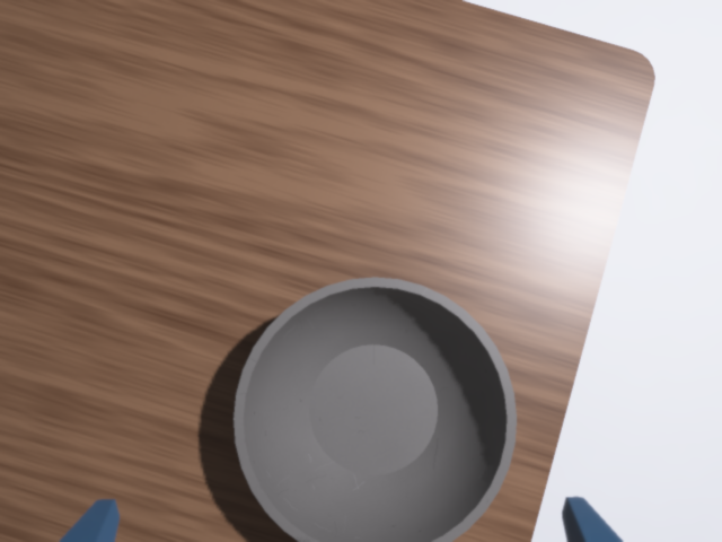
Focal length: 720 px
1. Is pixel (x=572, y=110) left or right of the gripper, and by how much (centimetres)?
Maybe 8.4 centimetres right.
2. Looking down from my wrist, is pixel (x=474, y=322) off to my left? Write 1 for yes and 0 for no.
0
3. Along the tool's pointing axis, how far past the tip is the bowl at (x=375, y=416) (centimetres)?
Roughly 9.9 centimetres ahead of the tips.
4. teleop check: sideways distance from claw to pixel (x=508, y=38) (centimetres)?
Maybe 6.2 centimetres right.
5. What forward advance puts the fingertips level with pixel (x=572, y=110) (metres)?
0.172 metres in the pointing direction.
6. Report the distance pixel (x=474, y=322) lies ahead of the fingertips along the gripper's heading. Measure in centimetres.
About 9.8 centimetres.
